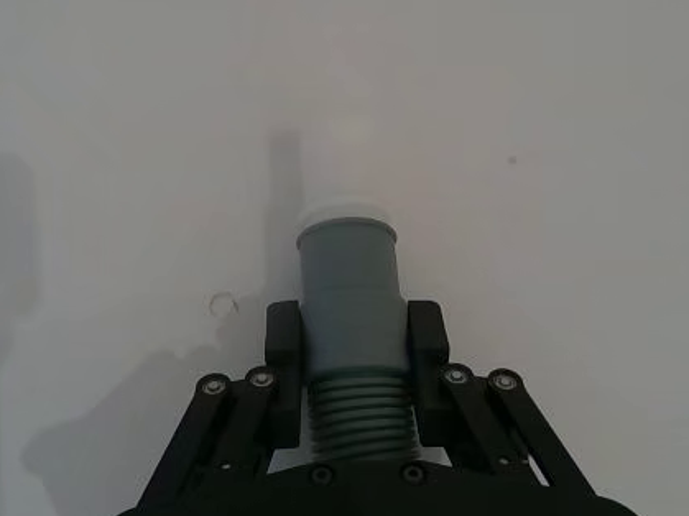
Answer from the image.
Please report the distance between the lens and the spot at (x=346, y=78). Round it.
19 centimeters
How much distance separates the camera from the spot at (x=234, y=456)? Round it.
13 centimeters
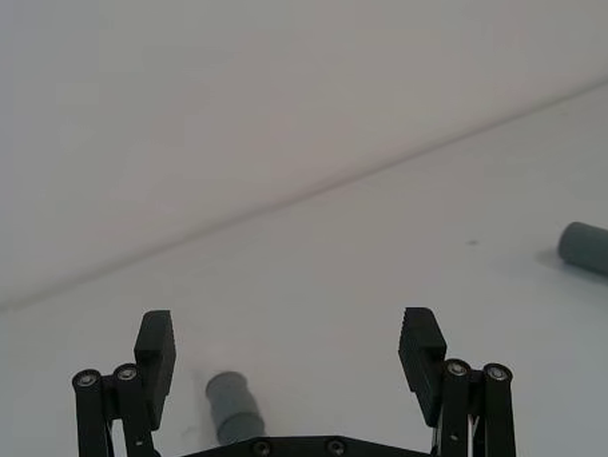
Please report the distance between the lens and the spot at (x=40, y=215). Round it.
36 centimeters
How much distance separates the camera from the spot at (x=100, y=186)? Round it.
38 centimeters
